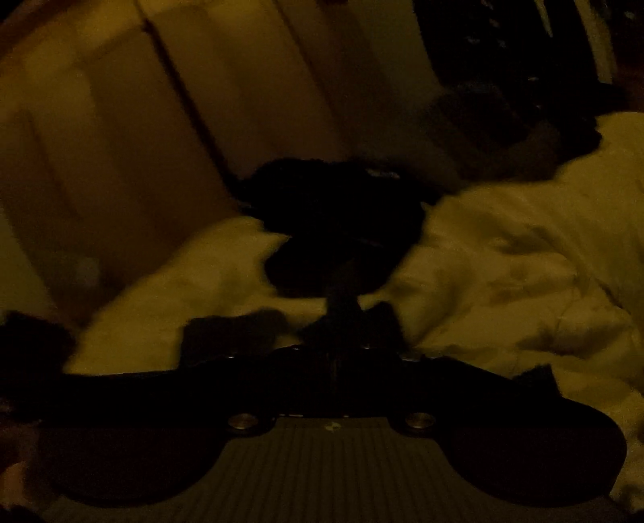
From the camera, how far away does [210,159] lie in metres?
1.330

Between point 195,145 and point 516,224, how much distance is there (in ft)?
4.642

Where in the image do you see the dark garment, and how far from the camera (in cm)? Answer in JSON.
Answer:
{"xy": [338, 225], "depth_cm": 44.3}

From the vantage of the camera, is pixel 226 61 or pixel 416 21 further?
pixel 416 21

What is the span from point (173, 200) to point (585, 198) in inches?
58.45

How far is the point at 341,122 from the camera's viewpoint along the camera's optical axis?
164.4 cm

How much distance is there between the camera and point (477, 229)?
317mm

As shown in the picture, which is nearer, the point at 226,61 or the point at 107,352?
the point at 107,352

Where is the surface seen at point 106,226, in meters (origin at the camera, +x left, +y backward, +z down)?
(1.057, -1.108, -0.176)

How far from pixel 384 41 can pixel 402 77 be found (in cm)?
36.4

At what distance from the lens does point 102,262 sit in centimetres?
111.1

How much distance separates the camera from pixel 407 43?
179.7cm

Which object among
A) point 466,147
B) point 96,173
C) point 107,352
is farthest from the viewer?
point 96,173

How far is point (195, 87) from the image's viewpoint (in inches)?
46.64

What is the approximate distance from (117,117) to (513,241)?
1.579 m

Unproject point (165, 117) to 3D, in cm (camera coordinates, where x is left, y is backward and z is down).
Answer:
(79.9, -116.0, -70.5)

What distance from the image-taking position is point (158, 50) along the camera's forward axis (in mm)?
1035

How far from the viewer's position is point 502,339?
0.189m
